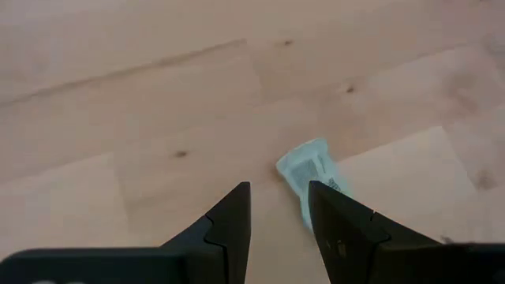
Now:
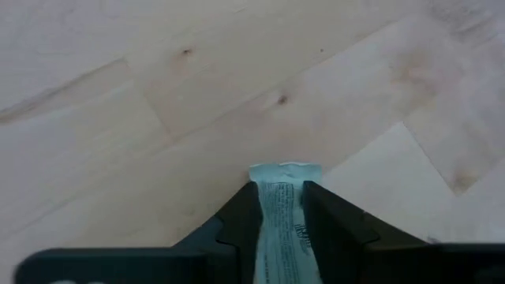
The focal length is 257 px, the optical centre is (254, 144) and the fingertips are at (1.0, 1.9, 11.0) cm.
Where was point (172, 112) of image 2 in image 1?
[270, 82]
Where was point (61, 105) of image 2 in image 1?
[198, 64]
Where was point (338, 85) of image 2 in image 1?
[395, 89]
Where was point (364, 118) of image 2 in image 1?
[411, 117]
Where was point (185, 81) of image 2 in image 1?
[283, 62]
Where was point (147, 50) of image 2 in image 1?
[261, 37]
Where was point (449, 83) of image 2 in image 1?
[488, 105]
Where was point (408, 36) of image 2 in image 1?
[460, 64]
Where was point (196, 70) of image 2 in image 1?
[292, 57]
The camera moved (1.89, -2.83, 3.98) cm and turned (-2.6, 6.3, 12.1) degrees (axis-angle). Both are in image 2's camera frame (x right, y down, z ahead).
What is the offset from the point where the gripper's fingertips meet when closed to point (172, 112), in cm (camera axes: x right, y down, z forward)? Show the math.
Match in image 1: (270, 82)
Lens distortion: small
With the camera's turn undone = (270, 82) rotated by (2.6, -6.3, -12.1) degrees = (227, 70)
Shift in x = 227 - 172 = 55 px
Pixels from centre = 227 - 254 = -27 px
Depth = (focal length * move right - pixels from centre * move ahead) / shift = (257 * 1.89 - (-27) * 3.98) / 55 = (485.73 - (-107.46)) / 55 = 593.19 / 55 = 10.8 cm
Right of the camera = (x - centre x) * depth / focal length = (172 - 254) * 10.8 / 257 = -3.4 cm
Down from the camera = (y - centre y) * depth / focal length = (112 - 144) * 10.8 / 257 = -1.3 cm
From the fingertips = (right, down, depth) - fingertips = (-3.4, -1.3, 10.8) - (1.0, 1.9, 11.0) = (-4.4, -3.2, -0.2) cm
If I closed now, would that point be between the fingertips? no
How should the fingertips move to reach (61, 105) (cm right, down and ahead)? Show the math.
Match in image 1: (198, 64)
Lens distortion: small
With the camera's turn undone = (198, 64) rotated by (2.6, -6.3, -12.1) degrees = (149, 65)
Shift in x = 149 - 61 = 88 px
Pixels from centre = 149 - 254 = -105 px
Depth = (focal length * move right - pixels from centre * move ahead) / shift = (257 * 1.89 - (-105) * 3.98) / 88 = (485.73 - (-417.9)) / 88 = 903.63 / 88 = 10.3 cm
Right of the camera ≈ -7.9 cm
Down from the camera ≈ -1.6 cm
From the fingertips = (right, down, depth) - fingertips = (-7.9, -1.6, 10.3) - (1.0, 1.9, 11.0) = (-8.9, -3.5, -0.7) cm
If I closed now, would that point be between the fingertips? no
